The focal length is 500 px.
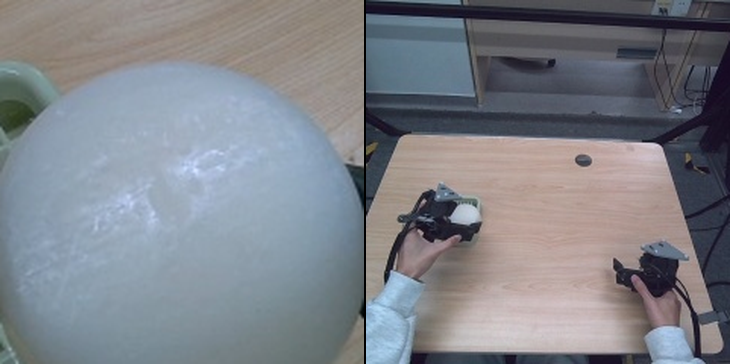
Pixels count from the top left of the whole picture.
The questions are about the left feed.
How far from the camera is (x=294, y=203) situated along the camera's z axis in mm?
75

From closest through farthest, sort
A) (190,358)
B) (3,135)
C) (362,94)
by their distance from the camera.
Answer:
(190,358), (3,135), (362,94)

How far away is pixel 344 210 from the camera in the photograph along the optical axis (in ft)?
0.26

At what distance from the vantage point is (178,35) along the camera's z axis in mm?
236

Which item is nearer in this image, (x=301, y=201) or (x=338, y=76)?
(x=301, y=201)

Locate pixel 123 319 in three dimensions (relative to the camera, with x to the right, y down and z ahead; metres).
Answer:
(-0.008, 0.019, 0.068)

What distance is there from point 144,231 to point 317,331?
0.095 feet

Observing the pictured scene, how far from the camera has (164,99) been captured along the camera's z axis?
80mm

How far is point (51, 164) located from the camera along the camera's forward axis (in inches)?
2.99

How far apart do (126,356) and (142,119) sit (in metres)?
0.04

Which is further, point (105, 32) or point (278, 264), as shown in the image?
point (105, 32)

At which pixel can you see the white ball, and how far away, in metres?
(176, 244), 0.070 metres

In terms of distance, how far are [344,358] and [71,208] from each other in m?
0.14

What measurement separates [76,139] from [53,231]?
0.050 feet

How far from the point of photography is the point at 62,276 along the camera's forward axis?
0.07 m

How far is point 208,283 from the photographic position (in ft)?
0.23

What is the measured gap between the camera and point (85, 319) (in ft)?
0.22

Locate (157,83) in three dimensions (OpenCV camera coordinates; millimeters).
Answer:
(-4, -17, 83)
